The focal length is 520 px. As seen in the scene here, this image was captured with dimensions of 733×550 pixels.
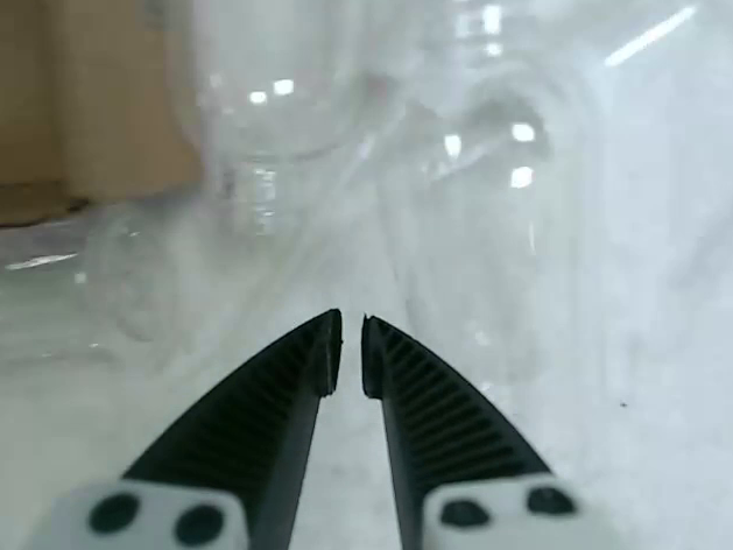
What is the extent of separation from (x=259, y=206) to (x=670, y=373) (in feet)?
0.432

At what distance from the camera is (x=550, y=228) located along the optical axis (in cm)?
15.0

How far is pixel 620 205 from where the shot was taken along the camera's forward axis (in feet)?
0.473

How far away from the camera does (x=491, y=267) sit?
0.505 ft

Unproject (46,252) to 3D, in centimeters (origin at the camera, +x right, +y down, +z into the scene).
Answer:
(-9.6, -0.7, 16.1)

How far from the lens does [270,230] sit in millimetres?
156

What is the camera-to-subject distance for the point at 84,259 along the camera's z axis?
0.529 feet

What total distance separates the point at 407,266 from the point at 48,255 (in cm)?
10.8

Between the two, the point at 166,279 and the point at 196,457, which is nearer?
the point at 196,457

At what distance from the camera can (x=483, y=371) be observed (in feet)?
0.527

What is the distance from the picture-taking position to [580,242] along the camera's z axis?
149 millimetres

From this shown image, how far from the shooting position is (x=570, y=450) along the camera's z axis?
0.528 ft

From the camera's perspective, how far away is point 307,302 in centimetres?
16.0

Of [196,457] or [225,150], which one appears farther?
[225,150]

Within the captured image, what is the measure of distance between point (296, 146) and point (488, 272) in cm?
6.7

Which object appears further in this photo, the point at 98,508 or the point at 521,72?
the point at 521,72

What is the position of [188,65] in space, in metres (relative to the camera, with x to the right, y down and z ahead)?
(-0.049, -0.058, 0.147)

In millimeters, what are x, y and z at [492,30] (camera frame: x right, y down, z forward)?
(34, -66, 141)

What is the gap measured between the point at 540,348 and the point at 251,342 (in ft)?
0.290

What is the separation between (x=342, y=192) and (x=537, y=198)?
56 mm

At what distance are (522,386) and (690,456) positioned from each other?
0.055 meters
